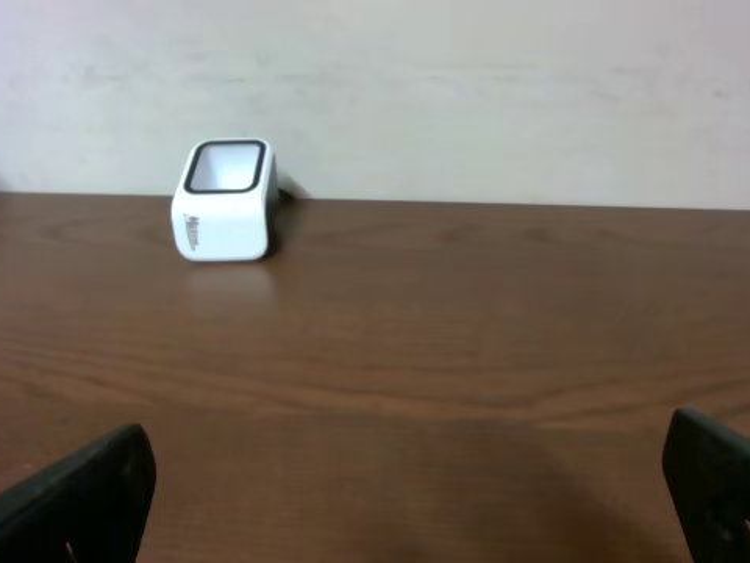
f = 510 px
L/R offset to the scanner from the tips (cm)?

left: 16.2

How far to go forward till I'm level with the scanner (cm)? Digits only.

37.5

